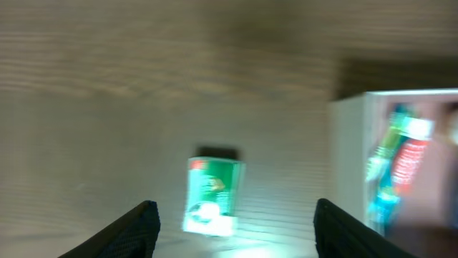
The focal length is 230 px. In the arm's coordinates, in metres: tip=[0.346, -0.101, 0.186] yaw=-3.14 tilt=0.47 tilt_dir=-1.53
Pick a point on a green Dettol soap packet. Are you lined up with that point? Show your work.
Green Dettol soap packet: at (213, 173)
Going straight down, the gripper lands at: (232, 161)
Gap right in the image ≈ -0.021 m
Gap up in the image ≈ -0.013 m
Image right, in the arm's axes = (cos(yaw), sin(yaw)) = (cos(-3.14), sin(-3.14)) = (-1.000, -0.002)
Image up, in the arm's axes = (-sin(yaw), cos(yaw)) = (0.002, -1.000)
Move = gap right × image right + gap up × image up = -0.021 × (-1.000, -0.002) + (-0.013) × (0.002, -1.000) = (0.021, 0.013) m
Target = tip + move = (0.346, -0.101) + (0.021, 0.013) = (0.367, -0.088) m
Distance to move = √(0.021² + 0.013²) = 0.025 m
Lined up (within 0.02 m)? 0.025 ≥ 0.02, so no
